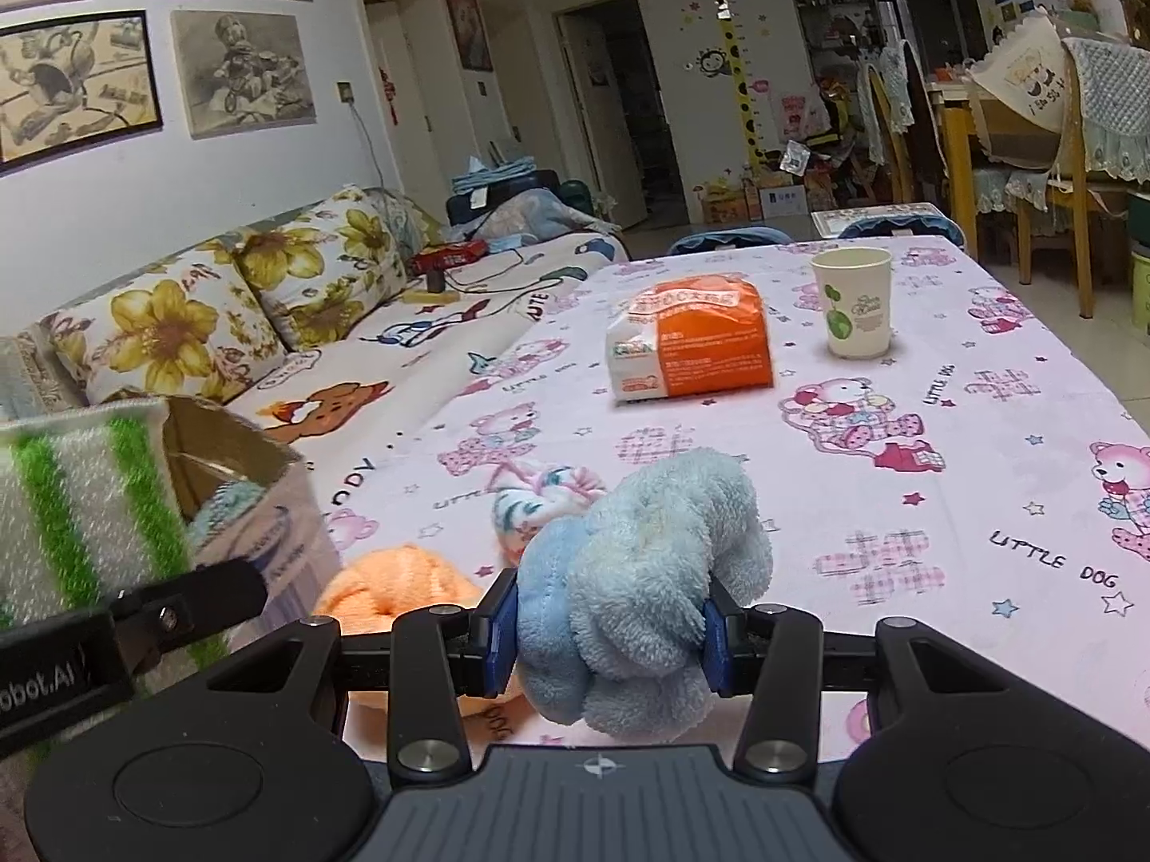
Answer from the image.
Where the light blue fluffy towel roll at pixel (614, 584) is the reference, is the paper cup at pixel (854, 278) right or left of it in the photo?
right

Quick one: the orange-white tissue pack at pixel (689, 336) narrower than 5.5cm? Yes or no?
No

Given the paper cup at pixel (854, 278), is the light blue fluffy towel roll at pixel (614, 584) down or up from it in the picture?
down

